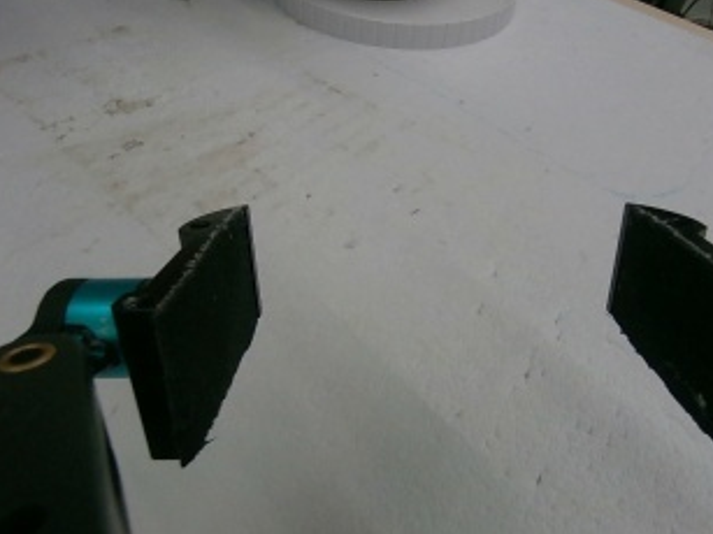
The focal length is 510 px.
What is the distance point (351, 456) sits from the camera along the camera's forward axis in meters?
0.143

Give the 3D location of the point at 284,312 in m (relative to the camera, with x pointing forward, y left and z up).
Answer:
(0.173, 0.024, -0.015)

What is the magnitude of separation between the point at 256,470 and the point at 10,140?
0.600ft

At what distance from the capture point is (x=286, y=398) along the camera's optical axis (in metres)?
0.154

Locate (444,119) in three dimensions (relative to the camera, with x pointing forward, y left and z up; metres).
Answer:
(0.249, -0.044, 0.074)

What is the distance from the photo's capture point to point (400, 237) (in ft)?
0.646

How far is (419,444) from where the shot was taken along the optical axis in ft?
0.478

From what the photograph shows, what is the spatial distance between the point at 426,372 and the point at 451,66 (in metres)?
0.194

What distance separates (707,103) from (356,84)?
200 mm

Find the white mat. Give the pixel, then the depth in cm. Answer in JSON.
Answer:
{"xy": [461, 161], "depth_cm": 22.9}

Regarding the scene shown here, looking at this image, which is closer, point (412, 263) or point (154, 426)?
point (154, 426)

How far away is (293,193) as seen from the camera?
0.690ft

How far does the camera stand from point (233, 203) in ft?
0.675

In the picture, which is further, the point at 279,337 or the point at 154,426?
the point at 279,337

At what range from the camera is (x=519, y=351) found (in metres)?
0.166

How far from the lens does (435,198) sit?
212 mm

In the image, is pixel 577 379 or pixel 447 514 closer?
pixel 447 514

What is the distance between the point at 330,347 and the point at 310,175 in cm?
8.5
